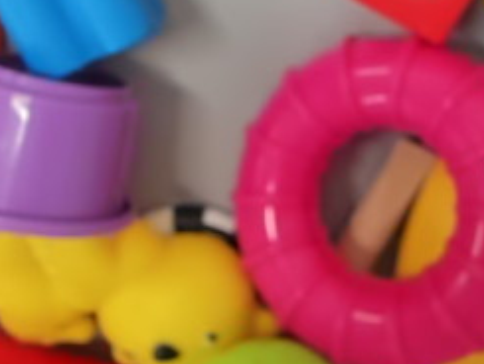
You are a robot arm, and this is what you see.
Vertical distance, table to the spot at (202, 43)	0.0 centimeters
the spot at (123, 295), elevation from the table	3.0 centimeters
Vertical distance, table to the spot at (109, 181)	3.6 centimeters
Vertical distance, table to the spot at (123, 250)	3.0 centimeters
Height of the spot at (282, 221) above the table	2.8 centimeters
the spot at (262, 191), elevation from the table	2.4 centimeters
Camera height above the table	29.2 centimeters
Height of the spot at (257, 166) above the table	2.2 centimeters
